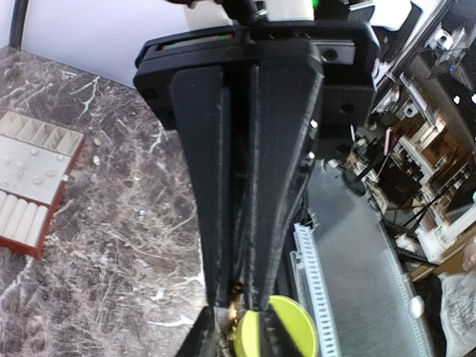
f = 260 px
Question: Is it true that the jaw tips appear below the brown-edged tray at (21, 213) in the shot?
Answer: yes

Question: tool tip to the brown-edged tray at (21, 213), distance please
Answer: about 28.3 cm

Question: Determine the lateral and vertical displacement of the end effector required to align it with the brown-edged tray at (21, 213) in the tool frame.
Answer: left by 24.9 cm / down by 4.2 cm

